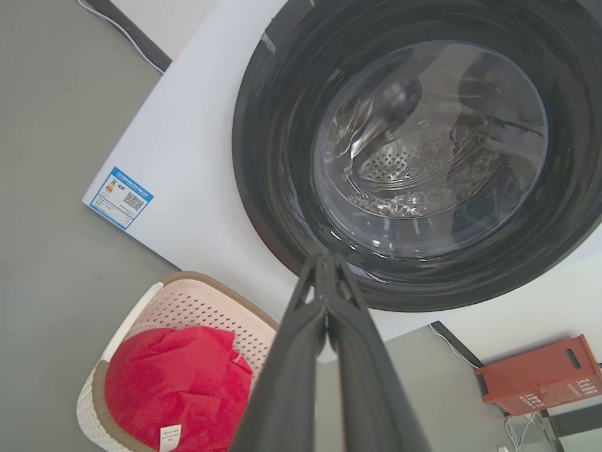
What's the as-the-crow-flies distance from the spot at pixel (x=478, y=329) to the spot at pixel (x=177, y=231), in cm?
approx 112.0 cm
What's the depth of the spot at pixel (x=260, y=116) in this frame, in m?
I'd estimate 0.359 m.
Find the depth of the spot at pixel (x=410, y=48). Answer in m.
I'd say 0.312 m.
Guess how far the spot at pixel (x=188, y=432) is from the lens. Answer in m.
It's about 0.382 m away.
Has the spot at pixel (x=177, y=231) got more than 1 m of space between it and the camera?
nope
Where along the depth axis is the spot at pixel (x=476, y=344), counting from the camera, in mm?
Looks like 1161 mm.
